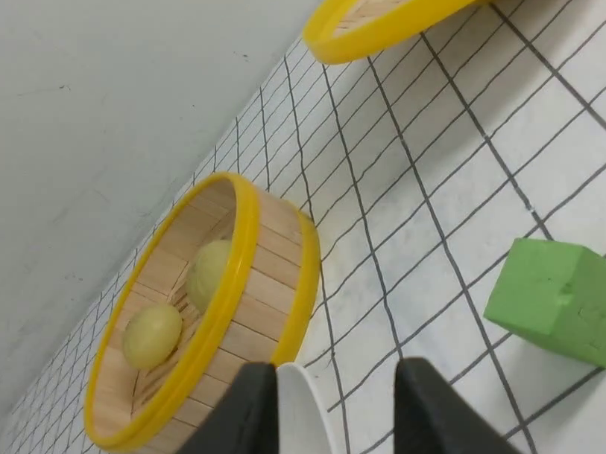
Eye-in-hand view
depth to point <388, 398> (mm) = 340
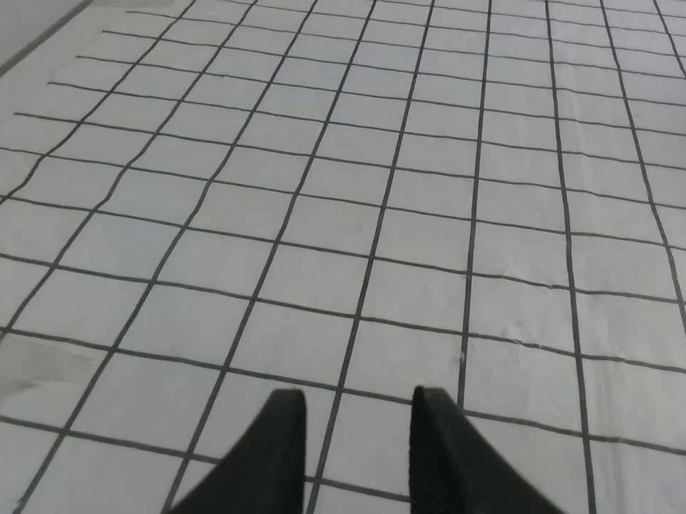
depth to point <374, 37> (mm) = 494
